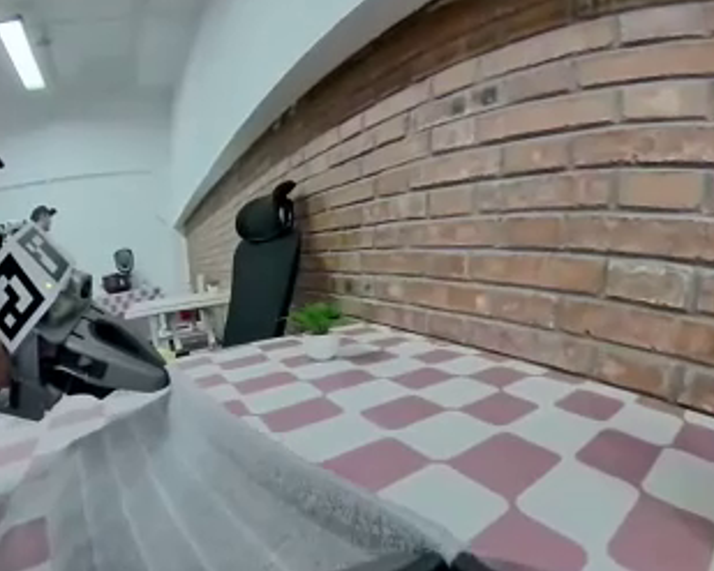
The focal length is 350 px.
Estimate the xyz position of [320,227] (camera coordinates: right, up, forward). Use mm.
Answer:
(-113, 176, 1124)

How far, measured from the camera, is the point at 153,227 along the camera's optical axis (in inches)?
162.17

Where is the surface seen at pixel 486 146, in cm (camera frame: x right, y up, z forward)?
(20.6, 24.5, 57.6)

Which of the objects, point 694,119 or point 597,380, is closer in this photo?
point 694,119

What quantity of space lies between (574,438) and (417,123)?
672 mm

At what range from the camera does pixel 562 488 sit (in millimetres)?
194

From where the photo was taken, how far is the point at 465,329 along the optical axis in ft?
2.034

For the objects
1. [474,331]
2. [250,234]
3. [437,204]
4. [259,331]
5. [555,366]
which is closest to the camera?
[555,366]

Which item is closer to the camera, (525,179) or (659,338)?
(659,338)

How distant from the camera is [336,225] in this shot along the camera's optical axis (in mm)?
1037

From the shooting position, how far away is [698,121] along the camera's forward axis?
29.0 cm

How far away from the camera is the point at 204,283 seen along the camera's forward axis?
3.027 m

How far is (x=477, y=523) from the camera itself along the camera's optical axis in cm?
17.7

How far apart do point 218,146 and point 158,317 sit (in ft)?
2.745

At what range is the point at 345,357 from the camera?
1.972 ft

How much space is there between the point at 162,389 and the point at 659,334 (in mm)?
562

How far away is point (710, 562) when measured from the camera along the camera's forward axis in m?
0.090

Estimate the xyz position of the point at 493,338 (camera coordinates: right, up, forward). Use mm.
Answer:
(231, -85, 563)

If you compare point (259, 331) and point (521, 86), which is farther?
point (259, 331)

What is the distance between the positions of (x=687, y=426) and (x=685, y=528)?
7.47 inches

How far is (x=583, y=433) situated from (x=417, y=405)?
0.610 feet

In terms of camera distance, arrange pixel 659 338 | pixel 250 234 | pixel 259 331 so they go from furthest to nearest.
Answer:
pixel 250 234 → pixel 259 331 → pixel 659 338

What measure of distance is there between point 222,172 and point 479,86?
5.979 feet
